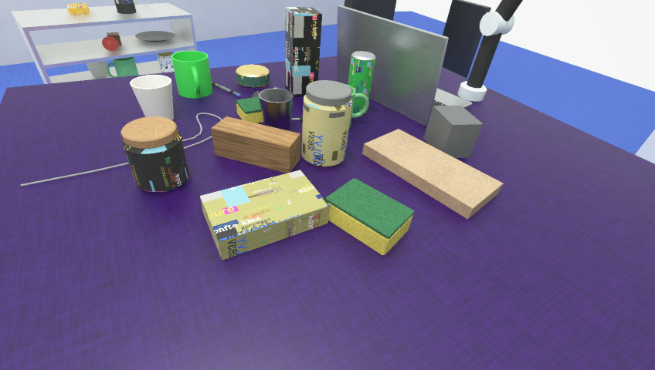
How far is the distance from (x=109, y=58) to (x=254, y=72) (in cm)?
99.5

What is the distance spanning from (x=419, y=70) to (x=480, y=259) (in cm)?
42.4

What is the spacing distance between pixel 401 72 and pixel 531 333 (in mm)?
562

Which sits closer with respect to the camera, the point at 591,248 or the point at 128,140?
the point at 128,140

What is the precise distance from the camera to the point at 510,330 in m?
0.373

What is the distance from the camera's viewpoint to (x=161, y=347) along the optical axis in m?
0.328

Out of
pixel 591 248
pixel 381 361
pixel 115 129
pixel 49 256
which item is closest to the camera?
pixel 381 361

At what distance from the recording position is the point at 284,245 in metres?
0.444

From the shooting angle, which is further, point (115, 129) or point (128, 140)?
point (115, 129)

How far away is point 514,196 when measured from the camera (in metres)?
0.575

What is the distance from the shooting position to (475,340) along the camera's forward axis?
1.183ft

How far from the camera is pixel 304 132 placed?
57.0 cm

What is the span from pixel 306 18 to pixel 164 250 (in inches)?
22.23

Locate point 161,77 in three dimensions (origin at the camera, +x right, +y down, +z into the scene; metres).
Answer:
(-0.337, -0.218, 0.666)

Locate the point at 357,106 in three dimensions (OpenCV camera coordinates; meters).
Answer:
(0.068, -0.180, 0.754)

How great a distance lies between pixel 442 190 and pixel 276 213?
0.889ft

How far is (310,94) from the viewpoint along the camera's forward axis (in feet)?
1.719

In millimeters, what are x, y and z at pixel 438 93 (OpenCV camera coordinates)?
(301, -248, 892)

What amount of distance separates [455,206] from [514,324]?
193mm

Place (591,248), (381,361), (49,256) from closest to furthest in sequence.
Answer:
(381,361), (49,256), (591,248)

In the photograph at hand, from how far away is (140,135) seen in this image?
1.494 feet

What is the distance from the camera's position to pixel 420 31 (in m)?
0.655
